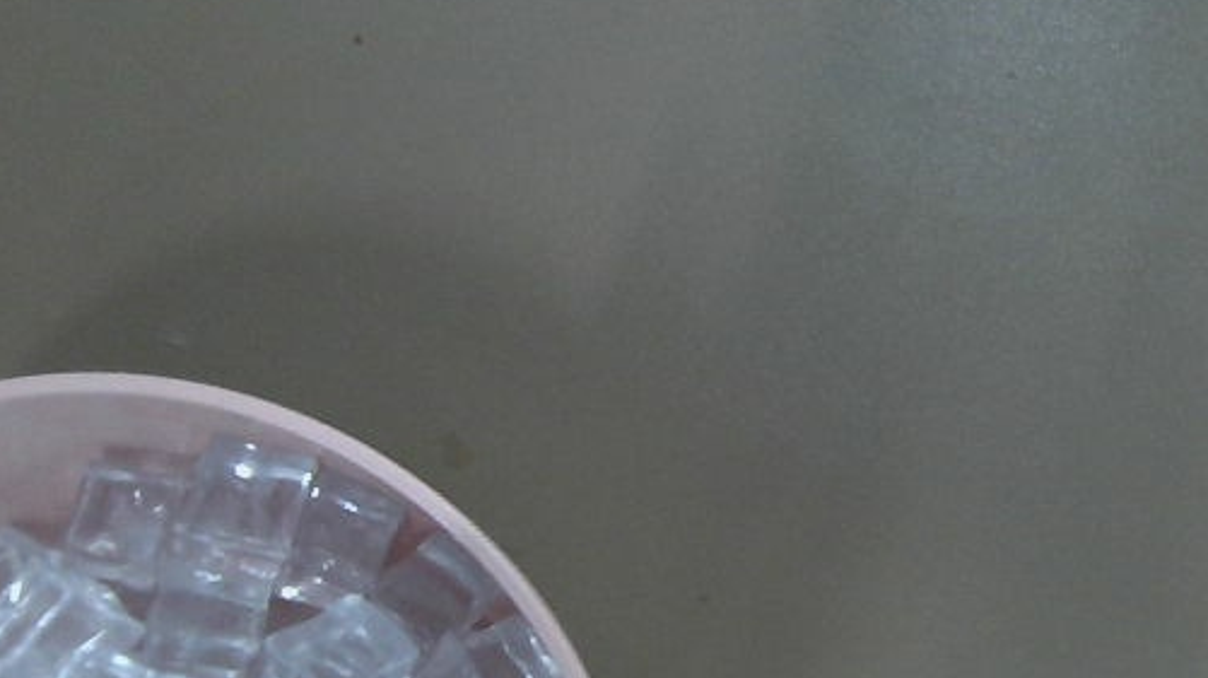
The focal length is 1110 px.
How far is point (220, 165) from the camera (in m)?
0.301
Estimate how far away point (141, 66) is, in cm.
30.3
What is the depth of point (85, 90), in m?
0.302
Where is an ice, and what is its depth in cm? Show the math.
Pixel: (348, 524)
Edges: (297, 528), (379, 563)
Size in the image = √((379 - 297)² + (563 - 528)²) = 89 px
Real size ≈ 1.9 cm
Depth = focal length × real size / size in the image = 1110 × 1.9 / 89 = 23.7 cm
